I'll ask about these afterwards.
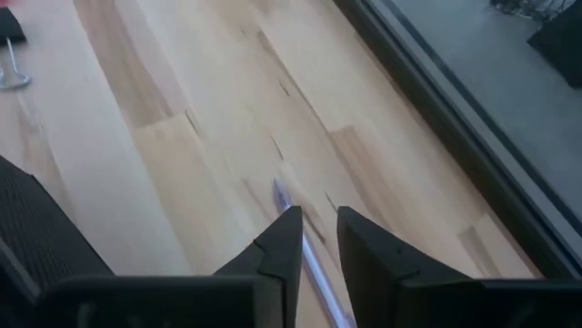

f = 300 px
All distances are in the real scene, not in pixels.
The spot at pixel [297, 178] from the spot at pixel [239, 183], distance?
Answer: 1.6 in
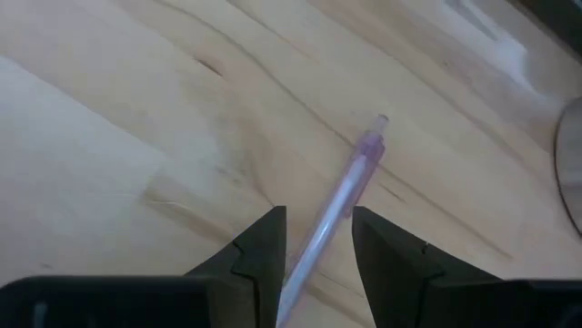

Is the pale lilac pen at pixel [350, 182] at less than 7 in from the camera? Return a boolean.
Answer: true
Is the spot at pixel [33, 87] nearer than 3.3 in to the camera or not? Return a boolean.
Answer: false
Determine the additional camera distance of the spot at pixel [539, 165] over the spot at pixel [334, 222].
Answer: 1.9 in
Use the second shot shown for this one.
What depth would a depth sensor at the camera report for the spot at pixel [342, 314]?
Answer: 5.1 in
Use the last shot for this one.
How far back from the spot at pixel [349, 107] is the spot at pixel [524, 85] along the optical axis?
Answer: 1.7 in
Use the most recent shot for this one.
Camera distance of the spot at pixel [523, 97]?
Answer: 7.5 in
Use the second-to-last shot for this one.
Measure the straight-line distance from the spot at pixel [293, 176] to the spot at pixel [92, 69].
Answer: 6.0 in
